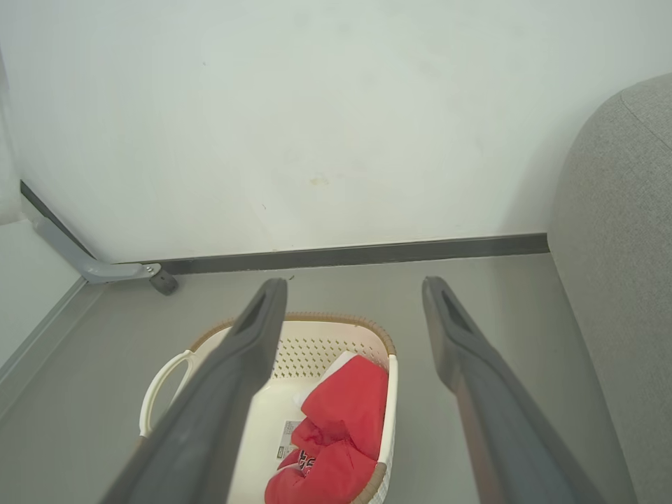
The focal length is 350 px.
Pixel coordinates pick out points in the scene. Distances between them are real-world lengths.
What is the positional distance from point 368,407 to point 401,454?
12.5 cm

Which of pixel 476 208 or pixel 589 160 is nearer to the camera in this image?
pixel 589 160

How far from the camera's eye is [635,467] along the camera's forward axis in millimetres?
249

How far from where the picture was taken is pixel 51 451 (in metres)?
0.599

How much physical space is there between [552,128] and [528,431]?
0.533 m

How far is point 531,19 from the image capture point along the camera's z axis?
15.38 inches

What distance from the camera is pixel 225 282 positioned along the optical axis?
80.8 centimetres

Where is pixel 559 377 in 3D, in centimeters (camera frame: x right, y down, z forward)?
(31.4, 17.6, 43.2)

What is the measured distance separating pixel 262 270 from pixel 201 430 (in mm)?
753

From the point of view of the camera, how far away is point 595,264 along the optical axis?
32.8 centimetres

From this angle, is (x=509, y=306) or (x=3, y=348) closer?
(x=509, y=306)

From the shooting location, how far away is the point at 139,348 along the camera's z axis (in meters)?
0.732

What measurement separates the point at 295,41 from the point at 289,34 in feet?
0.034

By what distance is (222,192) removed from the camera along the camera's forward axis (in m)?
0.681

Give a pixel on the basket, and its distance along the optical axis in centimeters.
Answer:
[160,379], 43.5 centimeters

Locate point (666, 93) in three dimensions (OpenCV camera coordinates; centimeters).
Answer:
(31.8, -15.6, 29.7)

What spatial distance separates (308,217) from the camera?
676 millimetres

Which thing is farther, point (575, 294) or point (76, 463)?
point (76, 463)
